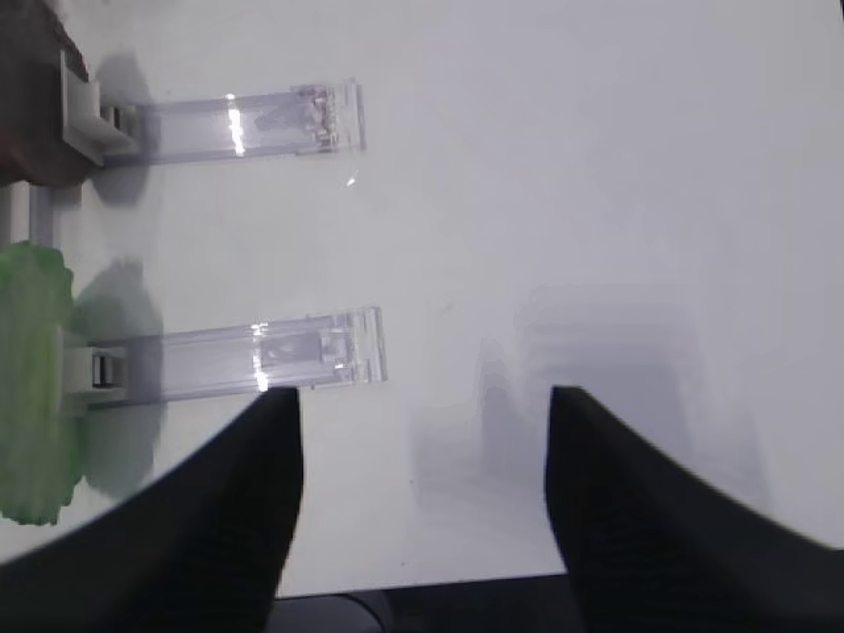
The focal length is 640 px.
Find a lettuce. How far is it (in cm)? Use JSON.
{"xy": [29, 383], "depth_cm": 25.6}
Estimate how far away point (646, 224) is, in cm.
33.9
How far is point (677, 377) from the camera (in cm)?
32.5
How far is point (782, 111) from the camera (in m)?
0.348
